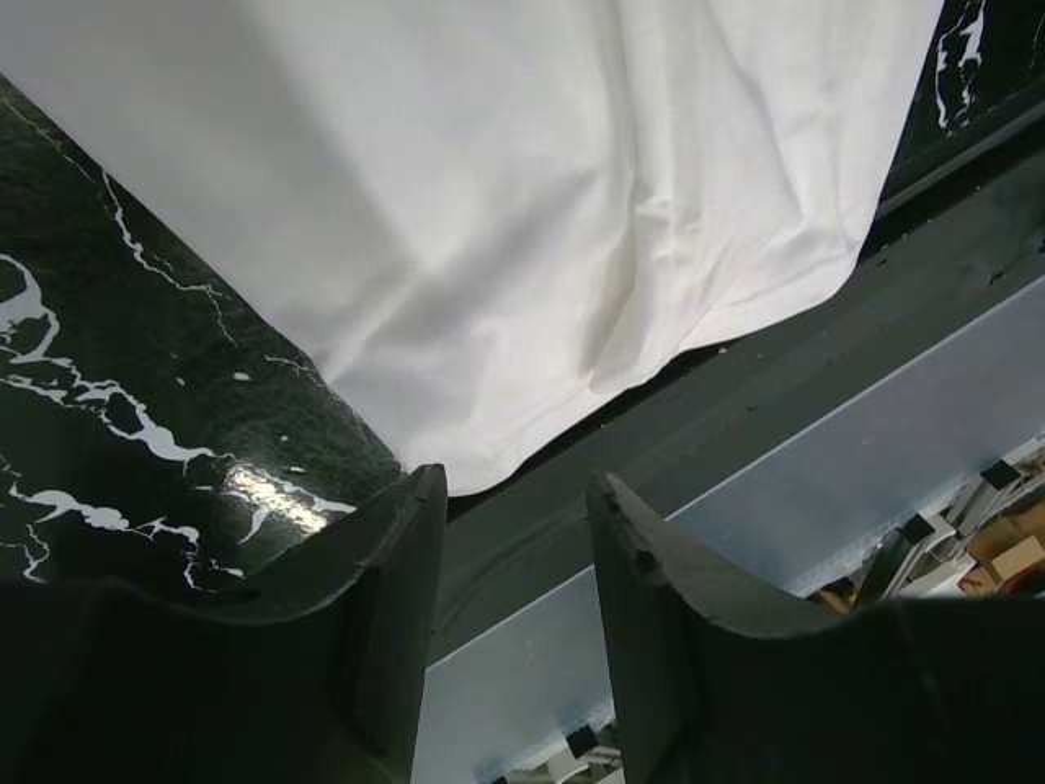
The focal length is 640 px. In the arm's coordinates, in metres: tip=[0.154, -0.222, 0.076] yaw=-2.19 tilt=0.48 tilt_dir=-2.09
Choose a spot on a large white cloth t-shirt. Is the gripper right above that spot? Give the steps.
Large white cloth t-shirt: pixel (495, 204)
Going straight down, the gripper lands at: (431, 341)
Gap right in the image ≈ 0.023 m
Gap up in the image ≈ 0.035 m
Image right, in the arm's axes = (cos(yaw), sin(yaw)) = (cos(-2.19), sin(-2.19)) = (-0.580, -0.814)
Image up, in the arm's axes = (-sin(yaw), cos(yaw)) = (0.814, -0.580)
Move = gap right · image right + gap up · image up = 0.023 · (-0.580, -0.814) + 0.035 · (0.814, -0.580) = (0.015, -0.039) m
New position = tip + move = (0.154, -0.222) + (0.015, -0.039) = (0.169, -0.261) m
Length of the move = √(0.015² + (-0.039)²) = 0.042 m
Lined up (within 0.02 m)? 0.042 ≥ 0.02, so no
